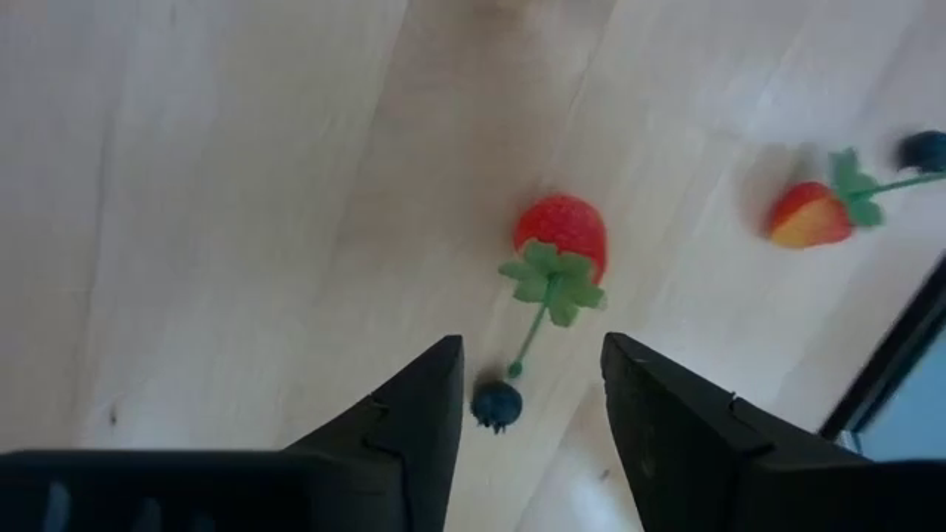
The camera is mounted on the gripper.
How much should the hand move in the plane at right angles to the fingers to point right at the tiny dark berry @ <497, 405> (millimetres)? -> Before approaching the tiny dark berry @ <497, 405>, the arm must first move 4 mm to the left and 37 mm down.
Along the gripper's forward direction, how far do the fingertips have left to the tiny dark berry @ <497, 405> (millimetres)? -> Along the tool axis, the tiny dark berry @ <497, 405> sits beyond the tool tip by 33 mm.
